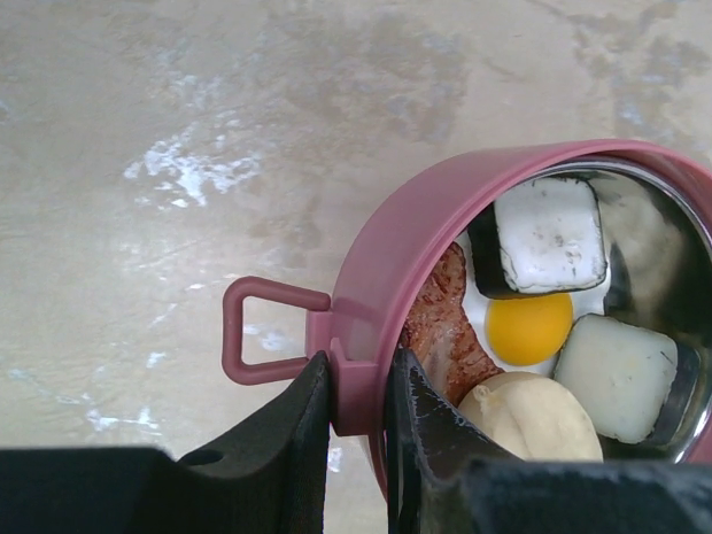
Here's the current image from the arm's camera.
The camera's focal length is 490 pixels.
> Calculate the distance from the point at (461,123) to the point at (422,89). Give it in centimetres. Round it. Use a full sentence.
The Euclidean distance from the point at (461,123) to the point at (422,89) measures 4 cm.
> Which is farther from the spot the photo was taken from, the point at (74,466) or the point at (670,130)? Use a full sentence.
As for the point at (74,466) and the point at (670,130), the farther away is the point at (670,130).
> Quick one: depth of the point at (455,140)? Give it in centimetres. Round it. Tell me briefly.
The depth of the point at (455,140) is 34 cm.
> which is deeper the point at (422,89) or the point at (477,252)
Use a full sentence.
In this photo, of the point at (422,89) and the point at (477,252), the more distant one is the point at (422,89).
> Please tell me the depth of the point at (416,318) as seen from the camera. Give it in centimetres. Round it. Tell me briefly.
The depth of the point at (416,318) is 17 cm.
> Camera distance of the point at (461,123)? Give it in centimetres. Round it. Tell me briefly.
The point at (461,123) sits 34 cm from the camera.
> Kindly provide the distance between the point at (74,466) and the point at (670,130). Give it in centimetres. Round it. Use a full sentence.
The point at (74,466) and the point at (670,130) sit about 45 cm from each other.
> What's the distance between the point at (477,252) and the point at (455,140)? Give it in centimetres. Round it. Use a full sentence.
The straight-line distance between the point at (477,252) and the point at (455,140) is 20 cm.
